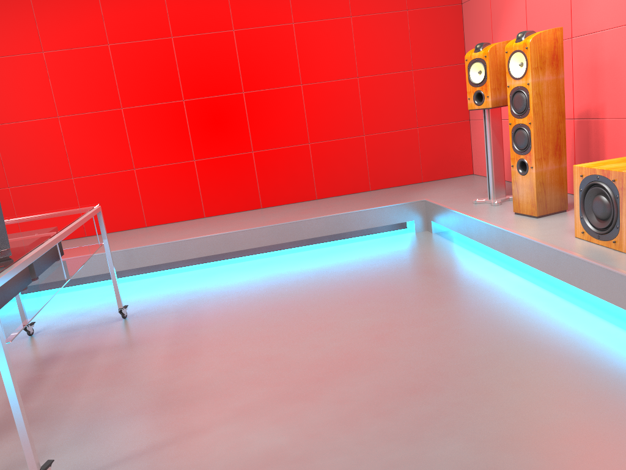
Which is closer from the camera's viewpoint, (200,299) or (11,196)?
(200,299)

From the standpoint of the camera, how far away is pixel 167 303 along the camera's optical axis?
3338 millimetres

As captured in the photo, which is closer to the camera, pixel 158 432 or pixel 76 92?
pixel 158 432

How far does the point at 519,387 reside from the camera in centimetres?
190

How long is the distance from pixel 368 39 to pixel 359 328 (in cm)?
298

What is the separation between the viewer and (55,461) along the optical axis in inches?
72.4

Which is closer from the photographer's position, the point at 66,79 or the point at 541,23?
the point at 541,23

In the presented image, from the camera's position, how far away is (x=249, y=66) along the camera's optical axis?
453 cm

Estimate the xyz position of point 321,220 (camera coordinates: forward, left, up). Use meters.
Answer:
(4.08, -0.07, 0.11)

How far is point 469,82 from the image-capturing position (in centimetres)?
361

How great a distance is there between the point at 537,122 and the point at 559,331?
1305 mm

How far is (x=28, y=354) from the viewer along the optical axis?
9.30 ft

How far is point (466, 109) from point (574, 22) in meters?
1.61

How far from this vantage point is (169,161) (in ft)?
15.0

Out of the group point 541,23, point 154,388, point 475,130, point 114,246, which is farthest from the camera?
point 475,130

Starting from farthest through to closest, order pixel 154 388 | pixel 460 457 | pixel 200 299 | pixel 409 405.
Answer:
pixel 200 299
pixel 154 388
pixel 409 405
pixel 460 457

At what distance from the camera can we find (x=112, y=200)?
4.56 m

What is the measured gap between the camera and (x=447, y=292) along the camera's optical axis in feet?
9.49

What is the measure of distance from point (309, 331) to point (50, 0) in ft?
11.2

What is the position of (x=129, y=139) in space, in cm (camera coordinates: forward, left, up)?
(449, 152, 79)

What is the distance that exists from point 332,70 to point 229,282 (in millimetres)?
2141

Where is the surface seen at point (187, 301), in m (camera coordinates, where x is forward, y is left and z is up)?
(3.33, 0.77, -0.41)

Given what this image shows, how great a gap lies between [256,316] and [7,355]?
4.80 feet
